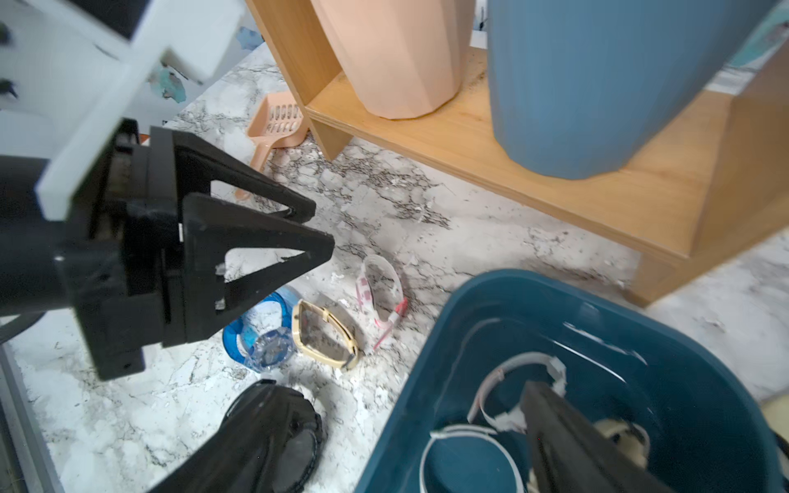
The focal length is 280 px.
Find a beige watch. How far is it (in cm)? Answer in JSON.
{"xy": [305, 305], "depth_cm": 26.0}
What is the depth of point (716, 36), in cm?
10.7
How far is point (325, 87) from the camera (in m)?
0.307
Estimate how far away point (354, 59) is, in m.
0.211
